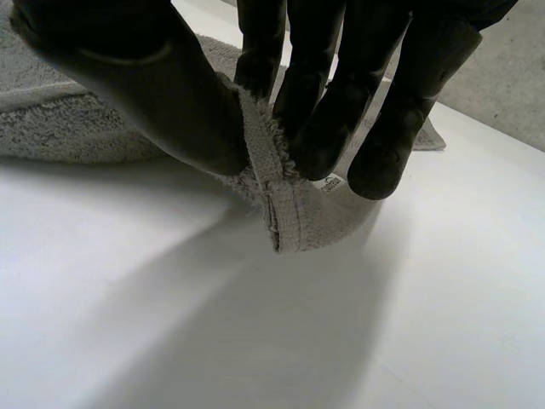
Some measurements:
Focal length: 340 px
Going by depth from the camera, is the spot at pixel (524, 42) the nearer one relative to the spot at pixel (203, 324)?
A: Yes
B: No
B
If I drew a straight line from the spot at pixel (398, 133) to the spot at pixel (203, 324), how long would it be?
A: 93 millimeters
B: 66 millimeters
A
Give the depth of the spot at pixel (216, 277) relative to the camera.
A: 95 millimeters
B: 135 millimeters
B
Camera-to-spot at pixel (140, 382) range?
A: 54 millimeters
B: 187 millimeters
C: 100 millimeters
C
